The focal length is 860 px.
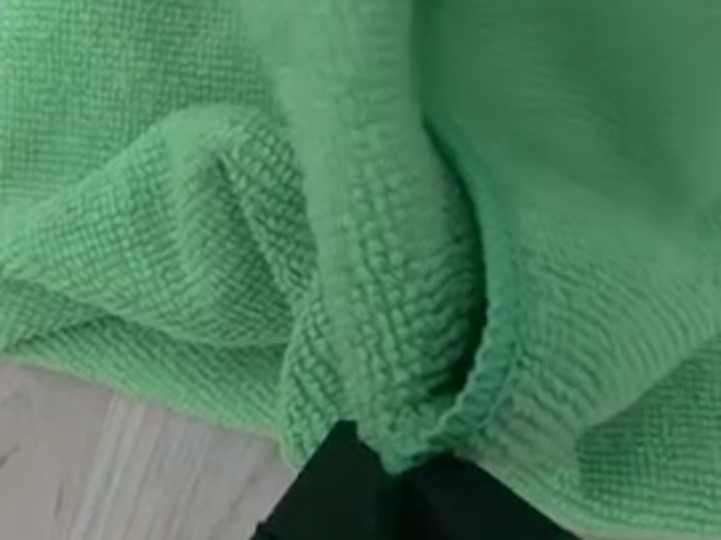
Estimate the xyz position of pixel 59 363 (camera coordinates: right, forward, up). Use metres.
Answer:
(-0.059, 0.166, -0.018)

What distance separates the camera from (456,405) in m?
0.100

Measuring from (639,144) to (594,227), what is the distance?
36mm

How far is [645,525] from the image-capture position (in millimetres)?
148

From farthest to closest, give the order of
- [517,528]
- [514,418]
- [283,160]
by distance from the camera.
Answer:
1. [283,160]
2. [514,418]
3. [517,528]

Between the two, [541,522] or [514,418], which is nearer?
[541,522]

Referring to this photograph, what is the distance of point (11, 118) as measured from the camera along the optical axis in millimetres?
167

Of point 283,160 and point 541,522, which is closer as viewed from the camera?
point 541,522

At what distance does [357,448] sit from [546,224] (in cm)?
4.1

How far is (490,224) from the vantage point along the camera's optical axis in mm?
109

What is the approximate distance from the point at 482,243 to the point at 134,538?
0.099m

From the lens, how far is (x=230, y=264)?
139 millimetres

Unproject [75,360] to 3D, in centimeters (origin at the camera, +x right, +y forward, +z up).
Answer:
(-5.6, 16.5, -1.8)

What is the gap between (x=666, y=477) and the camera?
0.149 meters

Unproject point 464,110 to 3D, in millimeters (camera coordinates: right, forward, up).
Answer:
(16, 135, 24)

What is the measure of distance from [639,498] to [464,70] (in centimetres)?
7.8

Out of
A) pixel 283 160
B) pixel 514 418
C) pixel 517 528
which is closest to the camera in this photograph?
pixel 517 528

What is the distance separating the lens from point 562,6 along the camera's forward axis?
157 mm

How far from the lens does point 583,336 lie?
11.2 cm

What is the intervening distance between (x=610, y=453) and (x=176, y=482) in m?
0.082

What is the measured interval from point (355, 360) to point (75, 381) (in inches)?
3.50

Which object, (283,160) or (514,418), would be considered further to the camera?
(283,160)

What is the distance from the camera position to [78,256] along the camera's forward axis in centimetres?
14.9
